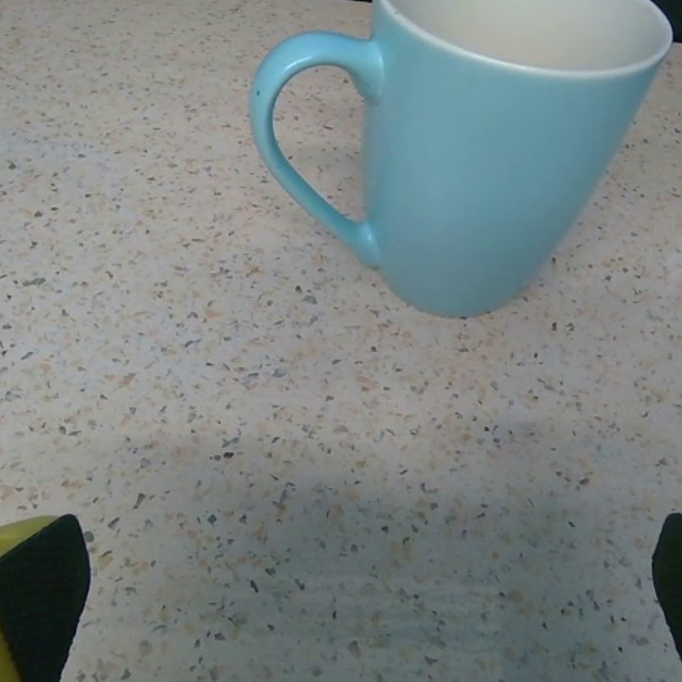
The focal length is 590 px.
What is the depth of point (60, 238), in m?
0.230
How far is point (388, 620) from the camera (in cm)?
15.4
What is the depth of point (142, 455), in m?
0.176
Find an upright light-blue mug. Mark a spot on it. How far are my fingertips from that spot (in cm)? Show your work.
Where the fingertips would meet: pixel (370, 546), depth: about 9.3 cm
Upright light-blue mug: pixel (509, 145), depth: about 15.2 cm
Forward = object depth - fingertip depth = 15.2 - 9.3 = 5.9 cm
Right of the fingertips: about 3.7 cm
Down from the fingertips: about -8.3 cm
Straight-line distance = sqrt(forward^2 + right^2 + down^2) = sqrt(5.9^2 + 3.7^2 + (-8.3)^2) = 10.8 cm
